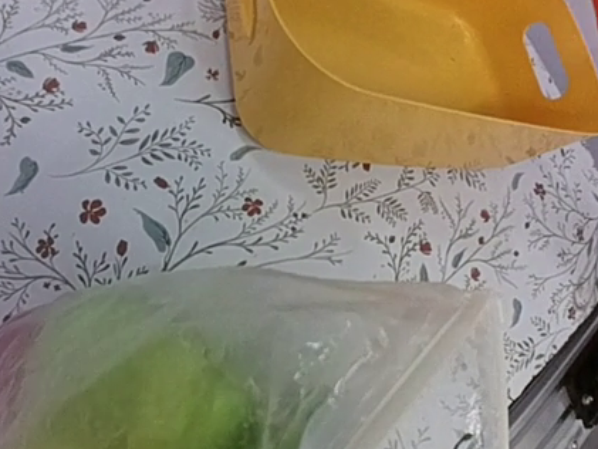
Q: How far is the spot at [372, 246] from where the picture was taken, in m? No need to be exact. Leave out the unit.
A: 0.35
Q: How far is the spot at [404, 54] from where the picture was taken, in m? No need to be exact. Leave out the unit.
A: 0.42
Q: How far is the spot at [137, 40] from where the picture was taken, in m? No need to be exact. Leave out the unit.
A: 0.32
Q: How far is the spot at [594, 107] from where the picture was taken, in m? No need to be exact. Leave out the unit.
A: 0.36
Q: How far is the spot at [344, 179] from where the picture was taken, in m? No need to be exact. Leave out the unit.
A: 0.36
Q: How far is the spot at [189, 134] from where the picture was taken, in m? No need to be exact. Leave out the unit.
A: 0.32
